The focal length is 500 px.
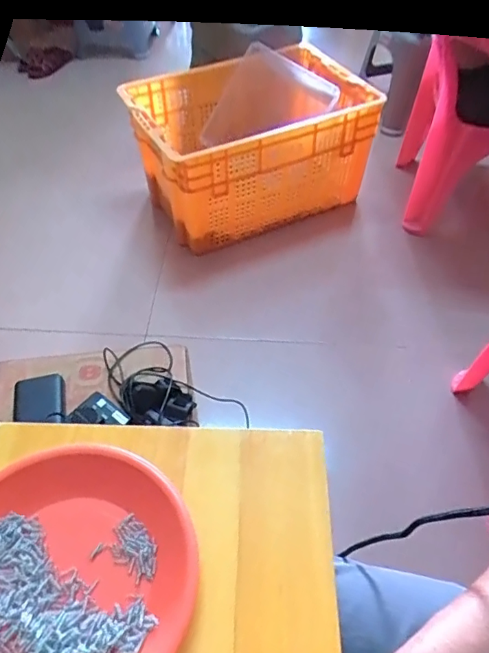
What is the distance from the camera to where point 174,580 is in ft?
1.210

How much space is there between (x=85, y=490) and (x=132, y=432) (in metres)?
0.064

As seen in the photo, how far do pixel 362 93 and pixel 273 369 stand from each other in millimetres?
871

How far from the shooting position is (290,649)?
0.353 meters

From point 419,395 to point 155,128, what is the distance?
86.3cm

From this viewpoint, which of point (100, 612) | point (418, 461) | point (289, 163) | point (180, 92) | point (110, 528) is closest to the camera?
point (100, 612)

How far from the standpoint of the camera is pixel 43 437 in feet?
1.489

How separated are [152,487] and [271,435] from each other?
0.111m

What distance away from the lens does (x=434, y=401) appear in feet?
3.483

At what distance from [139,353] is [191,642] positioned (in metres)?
0.526

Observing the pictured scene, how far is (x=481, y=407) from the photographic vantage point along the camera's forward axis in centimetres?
103.7

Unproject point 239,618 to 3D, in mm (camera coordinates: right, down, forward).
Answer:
(-4, 211, 358)

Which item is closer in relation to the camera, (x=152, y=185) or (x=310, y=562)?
(x=310, y=562)

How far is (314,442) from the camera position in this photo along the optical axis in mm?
445

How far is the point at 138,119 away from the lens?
123.0cm

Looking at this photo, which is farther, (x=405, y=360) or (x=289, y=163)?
(x=289, y=163)

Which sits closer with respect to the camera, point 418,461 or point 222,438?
point 222,438

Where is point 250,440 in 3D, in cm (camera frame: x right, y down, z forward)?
(0.5, 10.0, 43.4)

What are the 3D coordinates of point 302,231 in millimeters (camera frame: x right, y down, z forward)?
(167, -272, 1426)

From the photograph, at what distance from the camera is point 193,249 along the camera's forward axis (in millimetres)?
1326

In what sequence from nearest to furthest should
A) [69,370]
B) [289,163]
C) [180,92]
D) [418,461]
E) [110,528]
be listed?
[110,528], [69,370], [418,461], [289,163], [180,92]

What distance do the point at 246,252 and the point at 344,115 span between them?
1.420ft

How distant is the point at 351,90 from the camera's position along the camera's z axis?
1480 mm
